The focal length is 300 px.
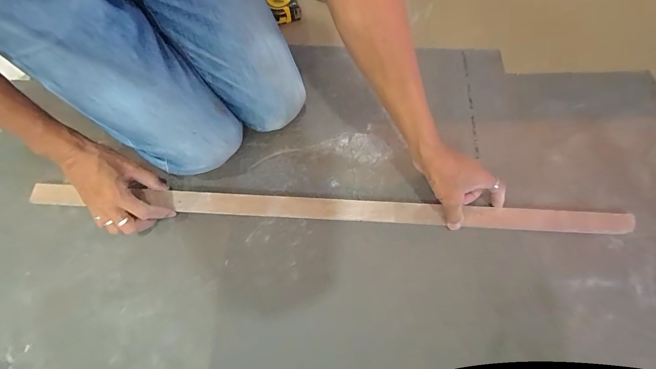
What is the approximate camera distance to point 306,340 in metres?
0.398

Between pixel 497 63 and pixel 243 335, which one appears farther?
pixel 497 63

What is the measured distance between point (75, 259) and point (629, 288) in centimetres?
81.4

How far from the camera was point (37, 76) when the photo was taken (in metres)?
0.330

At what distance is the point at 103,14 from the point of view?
0.320 m

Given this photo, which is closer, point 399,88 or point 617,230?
point 399,88

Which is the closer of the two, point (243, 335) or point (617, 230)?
point (243, 335)

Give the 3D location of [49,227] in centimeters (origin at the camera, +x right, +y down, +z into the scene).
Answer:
(-43.2, 6.7, 46.1)

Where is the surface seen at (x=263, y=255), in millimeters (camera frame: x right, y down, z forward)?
(-96, 105, 441)

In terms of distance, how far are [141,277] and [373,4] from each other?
0.465 meters

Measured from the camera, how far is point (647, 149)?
1.680 ft

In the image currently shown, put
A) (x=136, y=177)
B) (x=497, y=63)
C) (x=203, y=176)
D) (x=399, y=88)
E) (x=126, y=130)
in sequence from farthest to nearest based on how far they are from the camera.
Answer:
(x=497, y=63) > (x=203, y=176) > (x=136, y=177) > (x=126, y=130) > (x=399, y=88)

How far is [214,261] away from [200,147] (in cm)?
16.7

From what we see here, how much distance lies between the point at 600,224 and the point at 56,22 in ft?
2.448

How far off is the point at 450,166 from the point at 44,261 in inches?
23.76

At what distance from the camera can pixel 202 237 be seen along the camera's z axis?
450 mm

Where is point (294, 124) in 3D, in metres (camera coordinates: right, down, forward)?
(-0.058, -0.104, 0.517)

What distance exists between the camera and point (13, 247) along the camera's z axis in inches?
17.81

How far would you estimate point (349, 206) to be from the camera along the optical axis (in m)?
0.455

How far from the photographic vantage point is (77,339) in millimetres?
403

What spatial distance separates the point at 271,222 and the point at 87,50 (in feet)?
0.981

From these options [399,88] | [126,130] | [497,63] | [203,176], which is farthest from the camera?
[497,63]

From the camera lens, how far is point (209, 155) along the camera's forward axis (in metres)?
0.421
